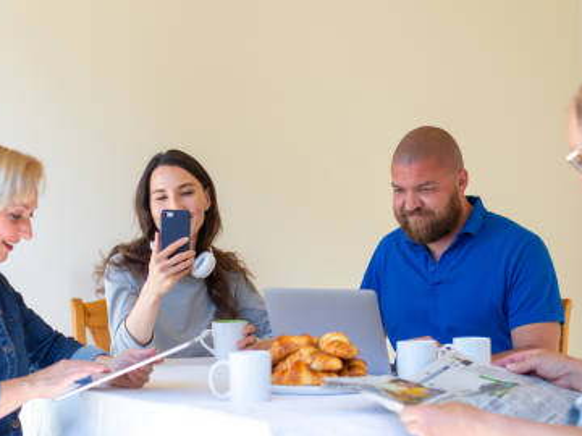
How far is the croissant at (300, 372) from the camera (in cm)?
151.2
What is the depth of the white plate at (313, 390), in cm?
147.0
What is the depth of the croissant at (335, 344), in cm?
153.6
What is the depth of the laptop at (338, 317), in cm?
174.1
